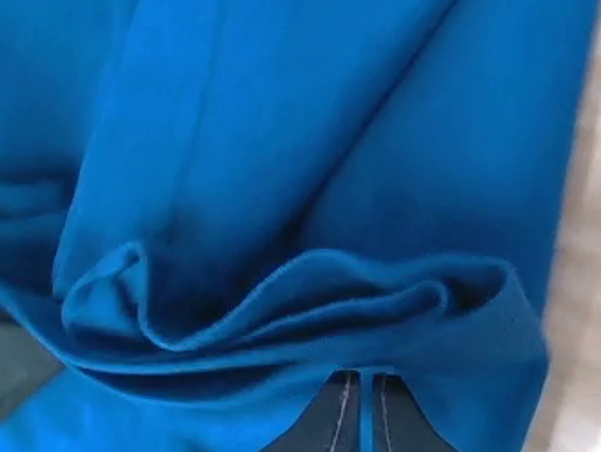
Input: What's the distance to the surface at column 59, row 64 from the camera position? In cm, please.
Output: 20.6 cm
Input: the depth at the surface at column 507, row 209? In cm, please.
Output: 14.4 cm
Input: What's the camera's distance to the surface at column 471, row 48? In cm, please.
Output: 14.2 cm
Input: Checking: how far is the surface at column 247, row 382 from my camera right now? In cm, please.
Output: 16.7 cm
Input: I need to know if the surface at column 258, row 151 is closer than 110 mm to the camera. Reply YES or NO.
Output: NO
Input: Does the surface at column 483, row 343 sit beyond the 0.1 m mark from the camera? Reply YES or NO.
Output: YES
